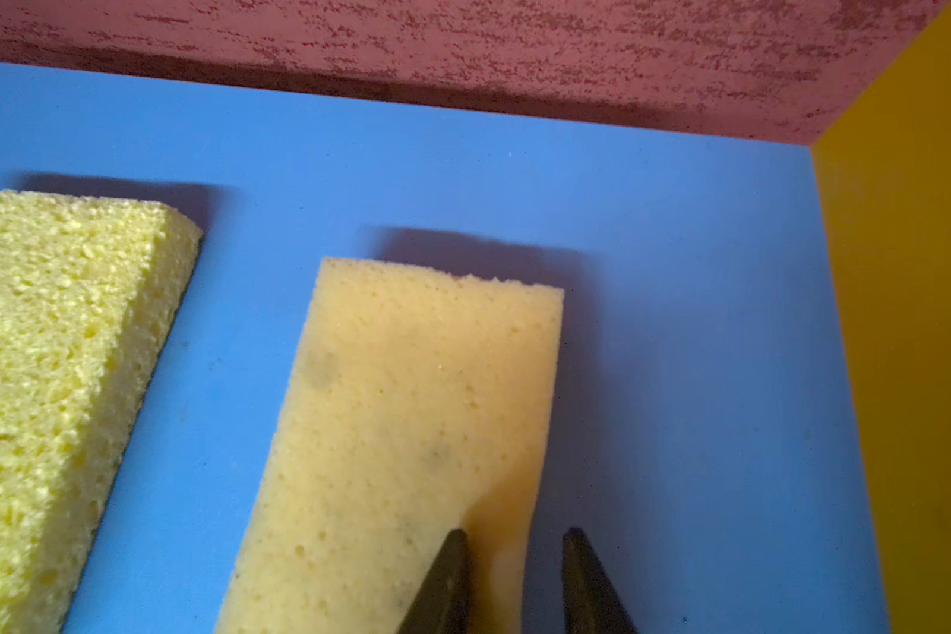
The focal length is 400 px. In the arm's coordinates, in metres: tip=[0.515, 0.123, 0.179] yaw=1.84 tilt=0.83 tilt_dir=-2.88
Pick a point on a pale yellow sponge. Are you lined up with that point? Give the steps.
Pale yellow sponge: pixel (410, 439)
Where the gripper would land if lowered straight down: (503, 555)
Gap right in the image ≈ -0.022 m
Gap up in the image ≈ 0.024 m
Image right, in the arm's axes = (cos(yaw), sin(yaw)) = (cos(1.84), sin(1.84)) = (-0.266, 0.964)
Image up, in the arm's axes = (-sin(yaw), cos(yaw)) = (-0.964, -0.266)
Move = gap right × image right + gap up × image up = -0.022 × (-0.266, 0.964) + 0.024 × (-0.964, -0.266) = (-0.017, -0.028) m
Goal = tip + move = (0.515, 0.123) + (-0.017, -0.028) = (0.498, 0.095) m
Length of the move = √((-0.017)² + (-0.028)²) = 0.033 m
Lined up (within 0.02 m)? 0.033 ≥ 0.02, so no
